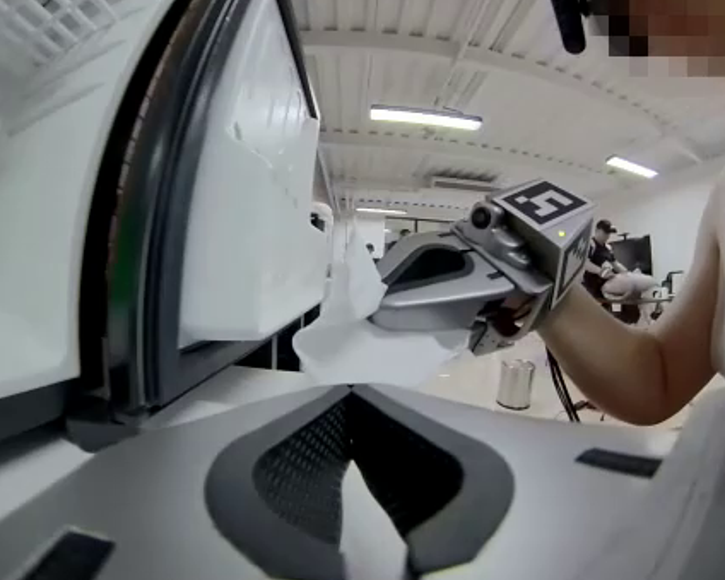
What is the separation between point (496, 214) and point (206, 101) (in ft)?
0.74

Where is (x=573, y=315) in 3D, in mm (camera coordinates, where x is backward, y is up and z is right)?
(-221, -31, 208)

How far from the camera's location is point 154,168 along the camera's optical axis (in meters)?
0.11

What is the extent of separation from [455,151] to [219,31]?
13.164 feet

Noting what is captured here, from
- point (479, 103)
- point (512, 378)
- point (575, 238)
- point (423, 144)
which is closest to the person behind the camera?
point (575, 238)

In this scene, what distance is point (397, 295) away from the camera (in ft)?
0.53

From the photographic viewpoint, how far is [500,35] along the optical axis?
1.48 metres

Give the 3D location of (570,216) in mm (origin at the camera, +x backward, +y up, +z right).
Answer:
(-162, 50, 157)

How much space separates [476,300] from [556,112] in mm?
3727

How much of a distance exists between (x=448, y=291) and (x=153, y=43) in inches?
10.61

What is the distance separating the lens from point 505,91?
7.038 ft

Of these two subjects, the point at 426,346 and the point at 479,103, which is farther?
the point at 479,103

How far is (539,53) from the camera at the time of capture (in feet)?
5.16

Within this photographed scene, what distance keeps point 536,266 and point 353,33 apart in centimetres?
260.6

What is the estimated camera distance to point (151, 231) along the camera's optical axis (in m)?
0.11

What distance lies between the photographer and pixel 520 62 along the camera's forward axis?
1.69 meters

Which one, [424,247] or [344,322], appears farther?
[424,247]

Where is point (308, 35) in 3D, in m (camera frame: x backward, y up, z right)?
(-1.570, 2.183, -0.435)

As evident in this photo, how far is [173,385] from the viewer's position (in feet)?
0.42

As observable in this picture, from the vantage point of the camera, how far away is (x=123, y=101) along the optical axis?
0.327ft

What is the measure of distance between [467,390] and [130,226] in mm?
2330

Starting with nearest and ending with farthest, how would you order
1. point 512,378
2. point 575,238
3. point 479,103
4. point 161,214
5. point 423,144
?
point 161,214 < point 575,238 < point 512,378 < point 479,103 < point 423,144

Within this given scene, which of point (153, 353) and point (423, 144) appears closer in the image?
point (153, 353)
